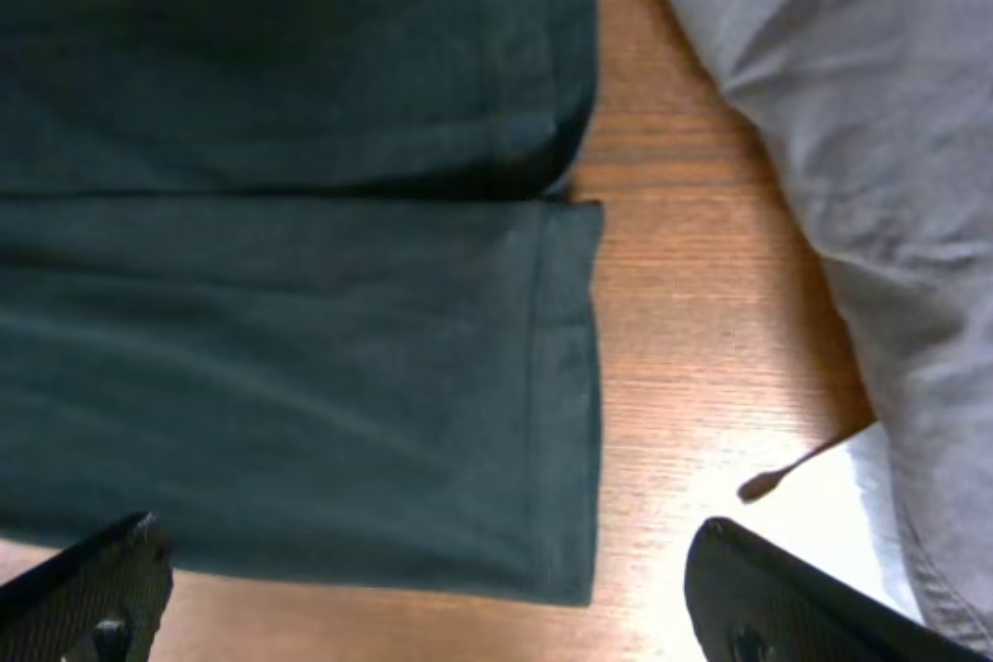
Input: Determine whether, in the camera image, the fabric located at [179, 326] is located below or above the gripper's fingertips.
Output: Above
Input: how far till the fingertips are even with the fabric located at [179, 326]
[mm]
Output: 164 mm
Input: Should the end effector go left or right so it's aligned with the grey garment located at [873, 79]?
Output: Right
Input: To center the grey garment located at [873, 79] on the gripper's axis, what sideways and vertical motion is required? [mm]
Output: Right by 122 mm and up by 65 mm
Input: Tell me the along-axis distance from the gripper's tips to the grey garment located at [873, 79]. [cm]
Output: 10.7 cm
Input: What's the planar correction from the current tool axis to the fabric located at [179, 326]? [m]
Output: Left by 0.108 m and down by 0.037 m
